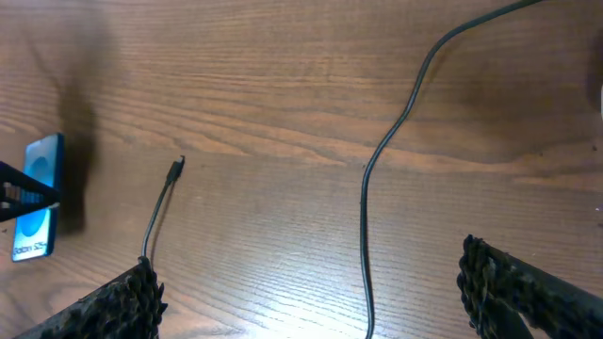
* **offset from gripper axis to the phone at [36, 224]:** left 0.309 m / down 0.136 m
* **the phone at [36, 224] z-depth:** 0.355 m
